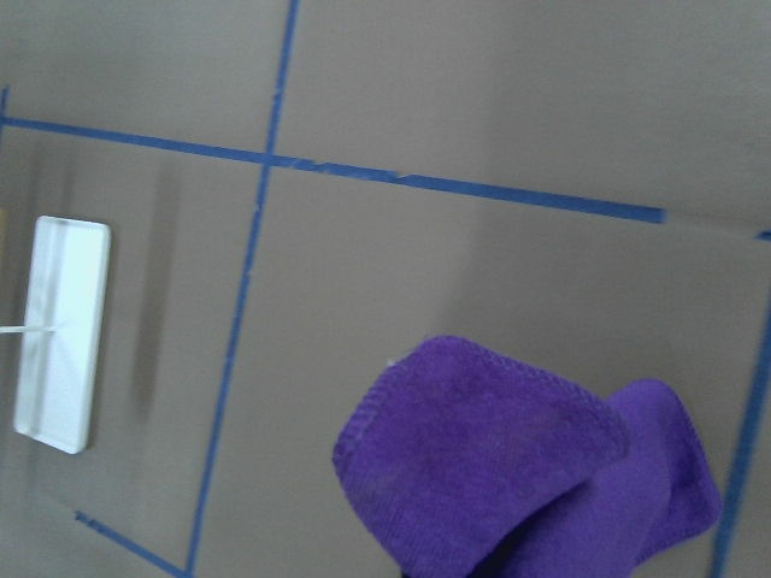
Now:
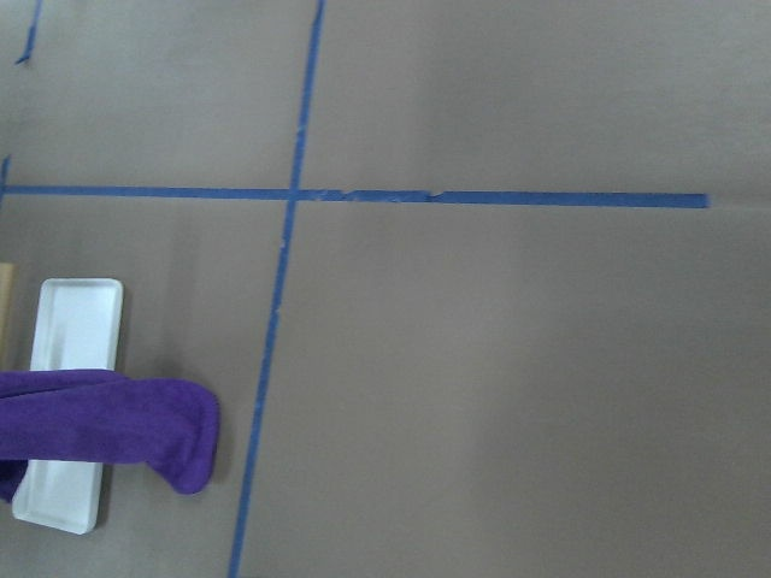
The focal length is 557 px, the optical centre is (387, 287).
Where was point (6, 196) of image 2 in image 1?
[6, 128]
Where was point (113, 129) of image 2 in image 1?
[103, 70]
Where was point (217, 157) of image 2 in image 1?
[199, 111]
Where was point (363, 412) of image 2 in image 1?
[318, 378]
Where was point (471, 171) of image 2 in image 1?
[438, 156]
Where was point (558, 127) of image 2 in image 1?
[527, 119]
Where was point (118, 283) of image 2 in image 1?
[107, 228]
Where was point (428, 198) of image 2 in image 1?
[394, 179]
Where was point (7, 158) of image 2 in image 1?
[6, 89]
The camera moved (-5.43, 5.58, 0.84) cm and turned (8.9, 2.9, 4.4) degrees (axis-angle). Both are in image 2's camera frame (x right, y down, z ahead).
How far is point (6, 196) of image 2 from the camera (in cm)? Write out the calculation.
Same point in image 1: (6, 128)
Lens distortion: small
Corrected for the turn = (6, 128) rotated by (-8.9, -2.9, -4.4) degrees = (-33, 245)
Parallax in y = 245 - 196 = 49 px
Pixels from centre = 245 - 287 = -42 px
Depth = (focal length * move down - pixels from centre * move ahead) / parallax = (557 * 5.58 - (-42) * 0.84) / 49 = (3108.06 - (-35.28)) / 49 = 3143.34 / 49 = 64.1 cm
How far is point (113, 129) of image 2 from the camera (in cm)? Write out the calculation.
Same point in image 1: (103, 70)
Lens distortion: small
Corrected for the turn = (103, 70) rotated by (-8.9, -2.9, -4.4) degrees = (68, 183)
Parallax in y = 183 - 129 = 54 px
Pixels from centre = 183 - 287 = -104 px
Depth = (focal length * move down - pixels from centre * move ahead) / parallax = (557 * 5.58 - (-104) * 0.84) / 54 = (3108.06 - (-87.36)) / 54 = 3195.42 / 54 = 59.2 cm
